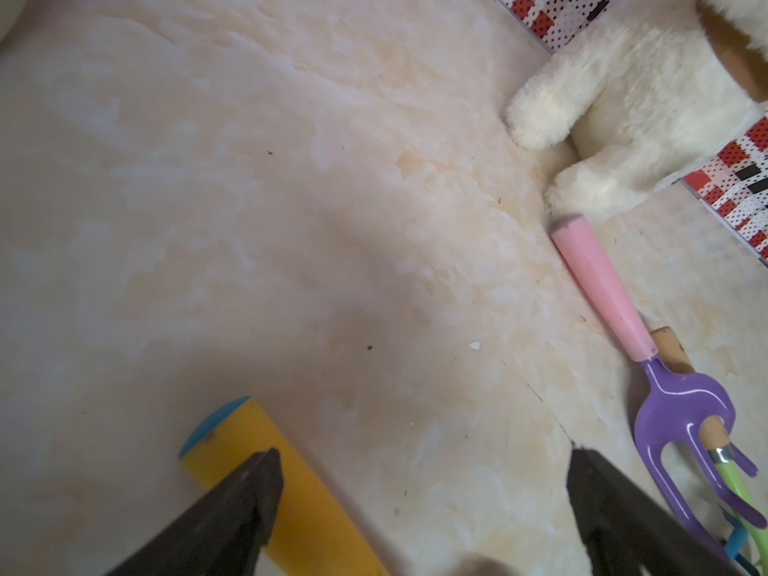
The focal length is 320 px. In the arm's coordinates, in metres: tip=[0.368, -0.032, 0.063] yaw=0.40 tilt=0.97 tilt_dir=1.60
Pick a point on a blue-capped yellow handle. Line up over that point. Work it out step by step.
Blue-capped yellow handle: pixel (316, 513)
Where the gripper would land: (365, 457)
Gap right in the image ≈ -0.023 m
Gap up in the image ≈ -0.015 m
Image right, in the arm's axes = (cos(yaw), sin(yaw)) = (cos(0.40), sin(0.40)) = (0.921, 0.389)
Image up, in the arm's axes = (-sin(yaw), cos(yaw)) = (-0.389, 0.921)
Move = gap right × image right + gap up × image up = -0.023 × (0.921, 0.389) + (-0.015) × (-0.389, 0.921) = (-0.015, -0.023) m
Target = tip + move = (0.368, -0.032) + (-0.015, -0.023) = (0.353, -0.055) m
Length of the move = √((-0.015)² + (-0.023)²) = 0.027 m
Lined up already (within 0.02 m)? 0.027 ≥ 0.02, so no
